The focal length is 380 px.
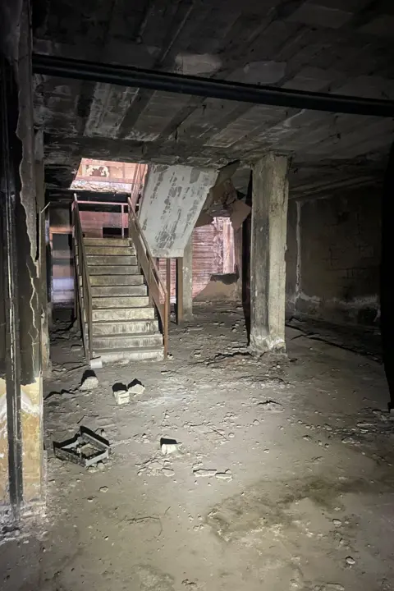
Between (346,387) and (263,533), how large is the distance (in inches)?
110

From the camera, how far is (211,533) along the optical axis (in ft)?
7.07

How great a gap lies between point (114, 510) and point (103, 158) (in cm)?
493

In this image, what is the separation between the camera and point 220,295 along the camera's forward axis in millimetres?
11945

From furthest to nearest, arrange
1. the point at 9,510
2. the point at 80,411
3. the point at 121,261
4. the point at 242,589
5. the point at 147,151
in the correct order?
1. the point at 121,261
2. the point at 147,151
3. the point at 80,411
4. the point at 9,510
5. the point at 242,589

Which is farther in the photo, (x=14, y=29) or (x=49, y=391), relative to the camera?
(x=49, y=391)

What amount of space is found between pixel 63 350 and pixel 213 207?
17.3ft

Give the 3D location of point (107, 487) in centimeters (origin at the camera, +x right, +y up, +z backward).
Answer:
(-61, -131, -256)

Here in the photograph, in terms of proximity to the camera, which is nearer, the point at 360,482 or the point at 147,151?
the point at 360,482

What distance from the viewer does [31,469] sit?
87.2 inches

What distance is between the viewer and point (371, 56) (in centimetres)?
279

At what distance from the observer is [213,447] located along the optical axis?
10.2 ft

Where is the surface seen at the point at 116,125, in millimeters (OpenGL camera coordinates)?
(-896, 1899, -4207)

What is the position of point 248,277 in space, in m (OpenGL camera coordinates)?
(1.61, 0.55, -11.77)

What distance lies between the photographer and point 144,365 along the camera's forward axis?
17.4 feet

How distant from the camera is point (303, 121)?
4047 millimetres

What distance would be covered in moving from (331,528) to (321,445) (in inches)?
39.6

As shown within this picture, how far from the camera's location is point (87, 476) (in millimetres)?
2689

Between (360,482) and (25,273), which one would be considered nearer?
(25,273)

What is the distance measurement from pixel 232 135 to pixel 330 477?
3.75 metres

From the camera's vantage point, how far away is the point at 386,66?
2.94 meters

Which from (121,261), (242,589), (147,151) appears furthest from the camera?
(121,261)

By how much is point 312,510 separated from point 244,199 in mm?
7660
